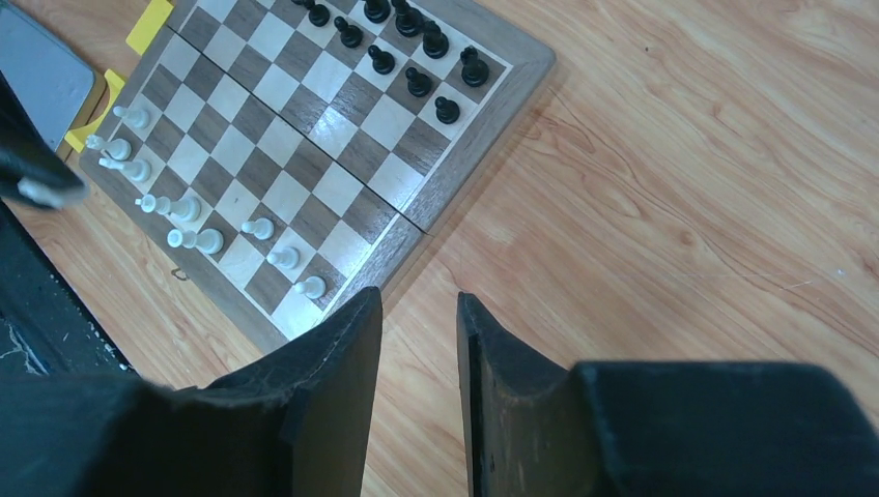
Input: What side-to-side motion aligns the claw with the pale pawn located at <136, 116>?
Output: Estimate: 23.7 cm left.
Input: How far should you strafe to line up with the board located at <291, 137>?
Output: Looks like 10.0 cm left.
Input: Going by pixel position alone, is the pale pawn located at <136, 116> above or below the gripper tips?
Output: The pale pawn located at <136, 116> appears above the gripper tips in the frame.
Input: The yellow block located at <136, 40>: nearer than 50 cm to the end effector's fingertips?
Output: Yes
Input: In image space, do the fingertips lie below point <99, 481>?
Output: No.
